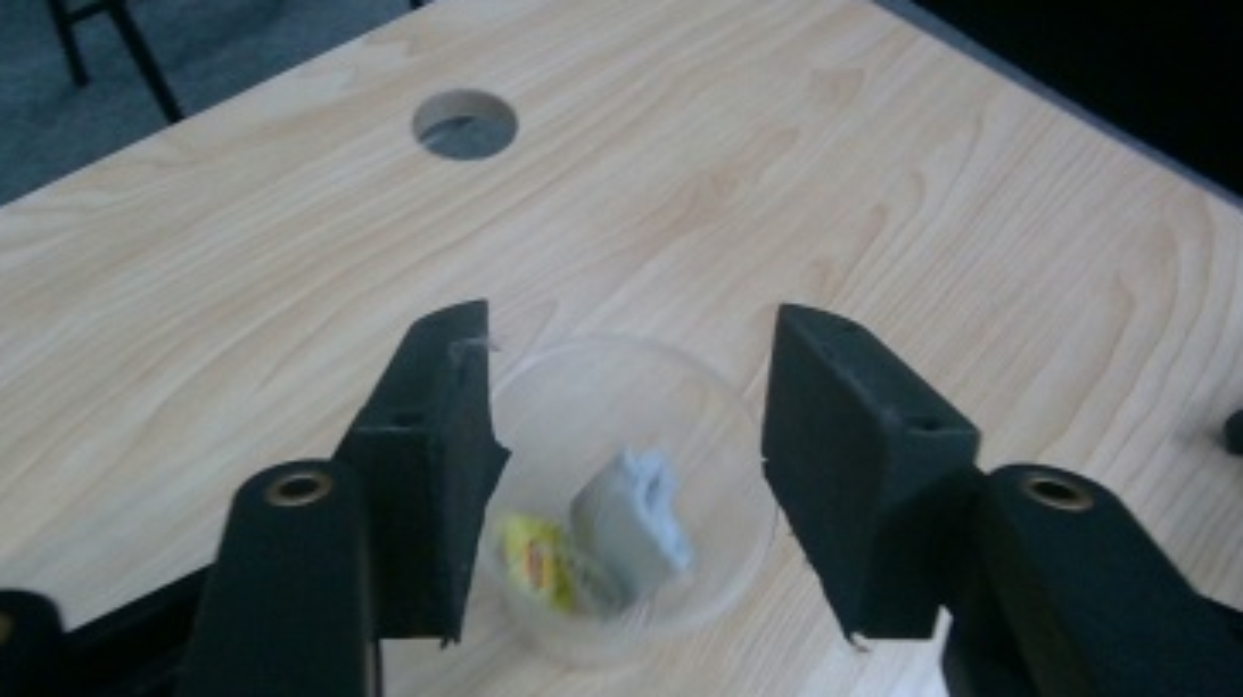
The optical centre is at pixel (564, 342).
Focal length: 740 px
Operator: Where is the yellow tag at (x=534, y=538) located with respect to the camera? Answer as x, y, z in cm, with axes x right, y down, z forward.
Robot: (-0.9, 6.2, 23.5)
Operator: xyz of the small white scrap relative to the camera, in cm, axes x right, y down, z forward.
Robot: (1.8, 5.4, 20.4)
